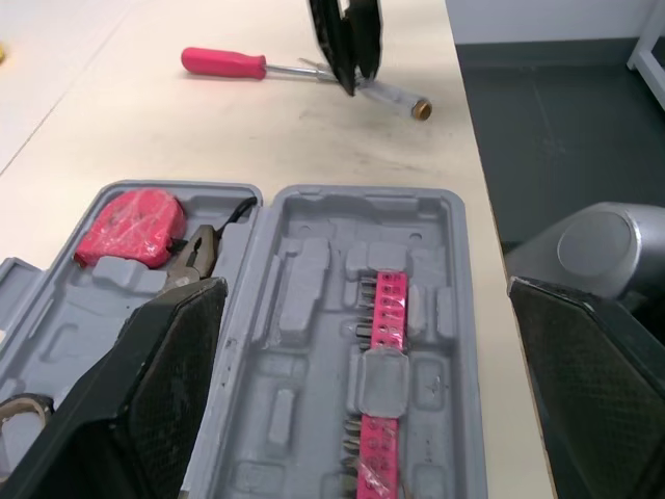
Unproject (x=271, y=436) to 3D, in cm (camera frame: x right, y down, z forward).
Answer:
(-2.8, 8.4, 18.8)

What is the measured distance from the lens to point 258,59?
1.240ft

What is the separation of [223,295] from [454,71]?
1.117ft

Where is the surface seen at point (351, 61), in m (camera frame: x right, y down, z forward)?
(0.013, -0.132, 0.283)

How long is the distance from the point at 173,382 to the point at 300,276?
163 mm

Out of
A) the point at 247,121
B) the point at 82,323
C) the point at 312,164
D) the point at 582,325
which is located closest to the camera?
the point at 582,325

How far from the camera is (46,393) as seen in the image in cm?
20.8

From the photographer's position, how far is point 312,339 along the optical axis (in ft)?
0.705

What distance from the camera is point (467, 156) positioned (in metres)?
0.300

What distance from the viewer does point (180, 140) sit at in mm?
341

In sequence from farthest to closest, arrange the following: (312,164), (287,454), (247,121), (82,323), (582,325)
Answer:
(247,121) > (312,164) > (82,323) > (287,454) > (582,325)

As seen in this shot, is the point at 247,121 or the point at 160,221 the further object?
the point at 247,121

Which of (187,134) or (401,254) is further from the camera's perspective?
(187,134)

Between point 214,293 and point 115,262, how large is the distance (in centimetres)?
18.4

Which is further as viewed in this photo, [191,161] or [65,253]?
[191,161]

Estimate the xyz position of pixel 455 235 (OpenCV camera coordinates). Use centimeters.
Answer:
(7.0, -1.0, 23.7)

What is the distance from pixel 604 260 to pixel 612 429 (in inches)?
11.41

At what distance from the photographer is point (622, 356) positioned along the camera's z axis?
64mm

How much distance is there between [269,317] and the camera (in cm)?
21.7

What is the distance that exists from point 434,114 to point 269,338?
0.745 ft

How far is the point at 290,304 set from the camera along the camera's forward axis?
8.66 inches

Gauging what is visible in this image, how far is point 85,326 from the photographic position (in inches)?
9.00

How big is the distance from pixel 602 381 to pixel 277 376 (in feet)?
0.520
